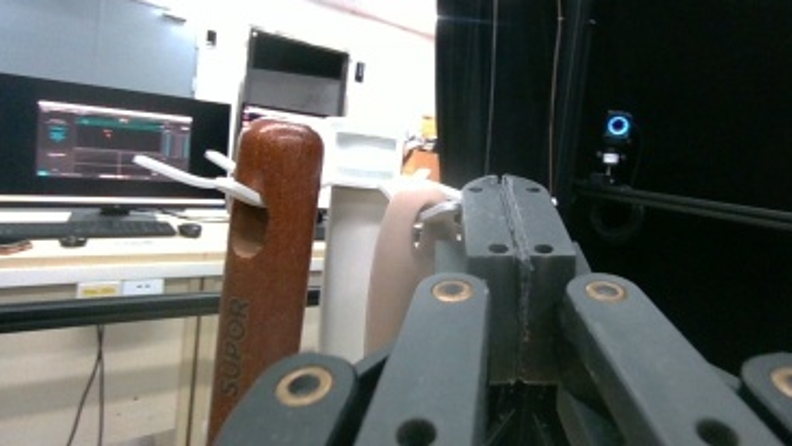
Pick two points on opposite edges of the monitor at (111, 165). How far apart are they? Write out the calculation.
Real size: about 34.2 cm
Endpoints: (111, 209), (113, 90)
Apparent size = sqrt((113 - 111)^2 + (209 - 90)^2) = 119 px
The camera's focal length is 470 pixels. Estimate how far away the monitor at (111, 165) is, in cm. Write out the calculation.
Depth = focal length * real size / apparent size = 470 * 34.2 / 119 = 135.1 cm
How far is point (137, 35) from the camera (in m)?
3.344
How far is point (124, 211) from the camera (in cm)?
140.1
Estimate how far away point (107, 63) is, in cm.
325.8
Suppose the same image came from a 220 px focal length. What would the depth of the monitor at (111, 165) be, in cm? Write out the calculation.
Depth = focal length * real size / apparent size = 220 * 34.2 / 119 = 63.2 cm
